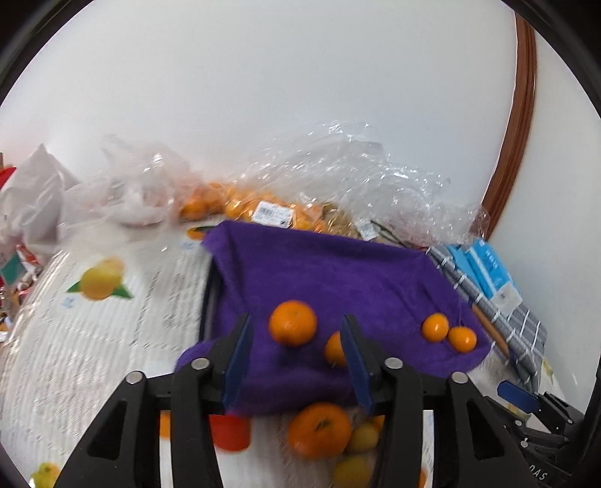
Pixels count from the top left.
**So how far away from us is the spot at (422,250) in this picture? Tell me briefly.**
I'd say 377 millimeters.

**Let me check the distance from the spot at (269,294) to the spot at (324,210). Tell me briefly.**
Approximately 205 millimeters.

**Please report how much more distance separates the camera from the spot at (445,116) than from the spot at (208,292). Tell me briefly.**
By about 190 millimeters.

